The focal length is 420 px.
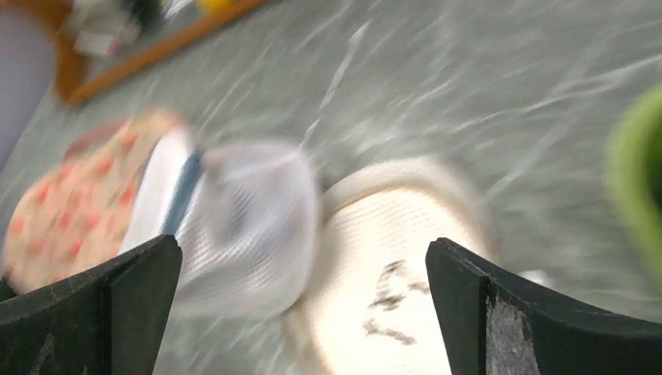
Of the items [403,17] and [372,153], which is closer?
[372,153]

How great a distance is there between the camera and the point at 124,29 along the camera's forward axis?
1.835ft

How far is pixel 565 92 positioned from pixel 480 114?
64 mm

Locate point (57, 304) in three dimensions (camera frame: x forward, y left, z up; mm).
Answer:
(82, 55, -24)

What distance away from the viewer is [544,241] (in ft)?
1.020

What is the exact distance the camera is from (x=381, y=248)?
1.036ft

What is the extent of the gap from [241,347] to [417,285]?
192 mm

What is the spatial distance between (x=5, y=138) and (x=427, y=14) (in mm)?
683

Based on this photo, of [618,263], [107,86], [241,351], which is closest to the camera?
[618,263]

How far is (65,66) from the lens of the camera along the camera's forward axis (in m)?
0.596

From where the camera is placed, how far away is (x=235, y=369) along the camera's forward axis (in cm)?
38.4

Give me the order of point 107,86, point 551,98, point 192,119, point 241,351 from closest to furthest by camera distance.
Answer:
point 551,98 → point 241,351 → point 192,119 → point 107,86

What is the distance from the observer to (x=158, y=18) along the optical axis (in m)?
0.573

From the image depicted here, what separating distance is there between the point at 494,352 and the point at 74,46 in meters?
0.719

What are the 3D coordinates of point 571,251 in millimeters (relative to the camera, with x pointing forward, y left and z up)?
(302, -171, -45)

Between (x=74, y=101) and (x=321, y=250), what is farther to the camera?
(x=74, y=101)

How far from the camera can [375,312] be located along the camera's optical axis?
30.4cm

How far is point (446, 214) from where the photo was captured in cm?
29.6

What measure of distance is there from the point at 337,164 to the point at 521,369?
0.327 meters

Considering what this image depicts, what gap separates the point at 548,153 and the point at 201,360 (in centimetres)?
36.0

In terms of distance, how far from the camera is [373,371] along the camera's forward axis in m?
0.297

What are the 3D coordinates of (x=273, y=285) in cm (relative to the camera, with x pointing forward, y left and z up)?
(30.3, 4.2, -7.1)

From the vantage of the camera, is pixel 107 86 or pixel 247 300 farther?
pixel 107 86
